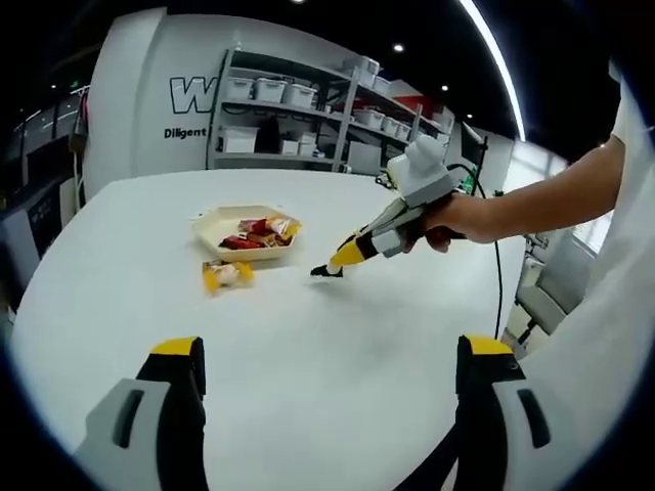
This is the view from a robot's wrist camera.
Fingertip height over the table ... 11.1 centimeters
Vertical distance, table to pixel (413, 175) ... 19.6 centimeters
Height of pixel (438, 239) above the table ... 12.9 centimeters
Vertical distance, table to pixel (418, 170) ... 20.4 centimeters
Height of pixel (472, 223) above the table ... 16.6 centimeters
